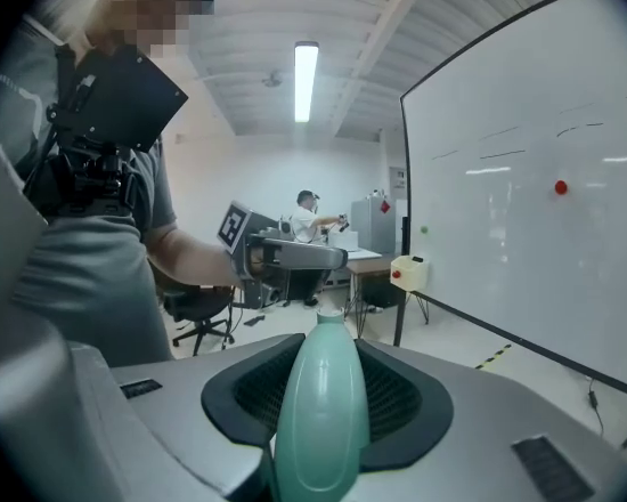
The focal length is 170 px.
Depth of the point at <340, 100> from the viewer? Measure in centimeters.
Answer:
About 226 cm.
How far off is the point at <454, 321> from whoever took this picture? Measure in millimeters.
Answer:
Somewhere near 1746 mm.
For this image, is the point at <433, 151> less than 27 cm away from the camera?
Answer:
No.
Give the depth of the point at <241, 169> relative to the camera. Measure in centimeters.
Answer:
Roughly 304 cm.
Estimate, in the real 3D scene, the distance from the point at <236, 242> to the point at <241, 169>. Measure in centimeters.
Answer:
It comes to 348 cm.
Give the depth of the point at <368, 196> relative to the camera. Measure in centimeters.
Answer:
It's 277 cm away.
